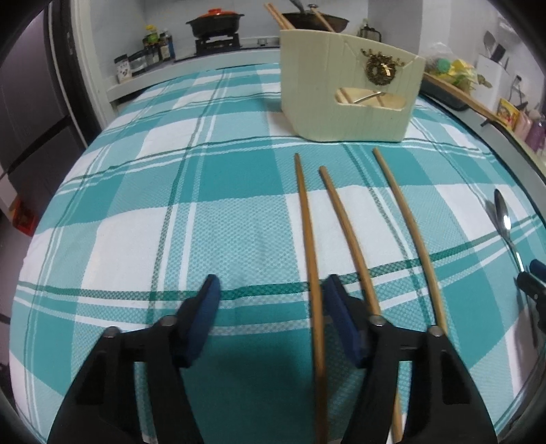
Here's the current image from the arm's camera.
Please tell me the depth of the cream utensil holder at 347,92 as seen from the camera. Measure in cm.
15.3cm
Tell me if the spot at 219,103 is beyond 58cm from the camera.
nope
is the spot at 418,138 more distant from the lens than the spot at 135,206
yep
